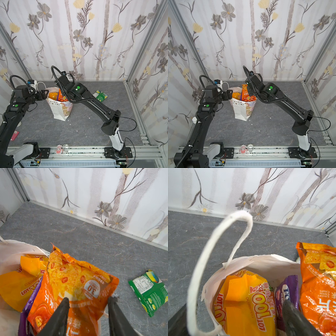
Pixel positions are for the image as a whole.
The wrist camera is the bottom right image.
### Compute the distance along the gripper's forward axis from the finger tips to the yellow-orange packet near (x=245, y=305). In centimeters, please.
About 6.4cm along the axis.

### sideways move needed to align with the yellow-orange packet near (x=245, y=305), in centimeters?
Maybe 1.2cm right.

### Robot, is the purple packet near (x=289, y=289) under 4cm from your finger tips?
no

